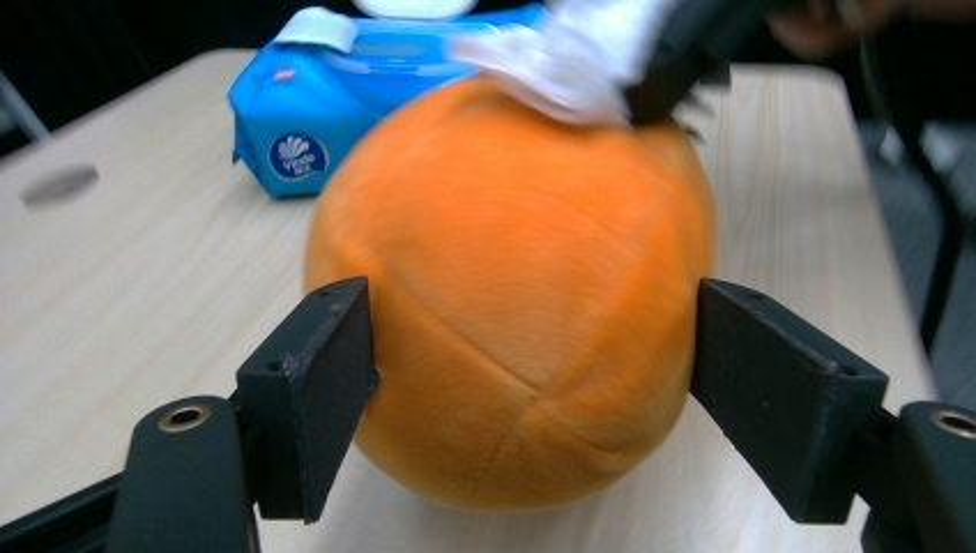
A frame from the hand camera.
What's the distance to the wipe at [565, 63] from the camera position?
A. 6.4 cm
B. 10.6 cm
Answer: B
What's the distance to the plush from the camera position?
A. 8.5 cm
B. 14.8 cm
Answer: A
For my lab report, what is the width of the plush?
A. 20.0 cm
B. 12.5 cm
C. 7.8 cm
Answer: C
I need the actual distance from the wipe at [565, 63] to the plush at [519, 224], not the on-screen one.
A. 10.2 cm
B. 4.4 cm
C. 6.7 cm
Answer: B
